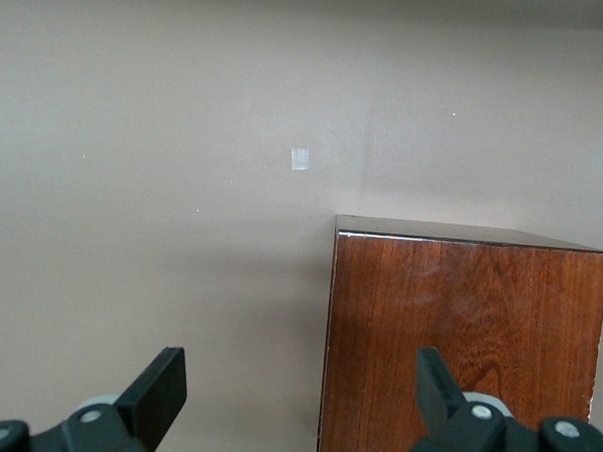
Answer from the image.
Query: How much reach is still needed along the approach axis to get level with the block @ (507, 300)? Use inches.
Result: 7.9 in
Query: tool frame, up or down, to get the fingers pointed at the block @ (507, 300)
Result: down
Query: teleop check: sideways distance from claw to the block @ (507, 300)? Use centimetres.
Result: 17.9 cm right
